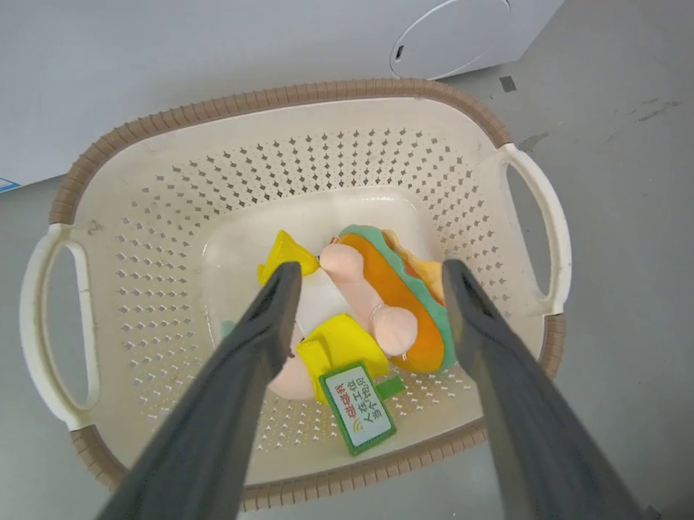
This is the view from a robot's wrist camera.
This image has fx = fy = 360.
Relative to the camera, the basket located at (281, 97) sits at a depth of two hundred thirty-six millimetres.
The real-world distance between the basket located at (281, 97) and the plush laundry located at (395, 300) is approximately one hundred sixty-six millimetres.
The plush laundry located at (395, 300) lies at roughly two hundred seventy-three millimetres from the camera.
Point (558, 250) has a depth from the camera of two hundred four millimetres.
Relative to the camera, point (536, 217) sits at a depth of three hundred eighty-seven millimetres.
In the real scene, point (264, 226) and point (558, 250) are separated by two hundred seventy-six millimetres, point to point.
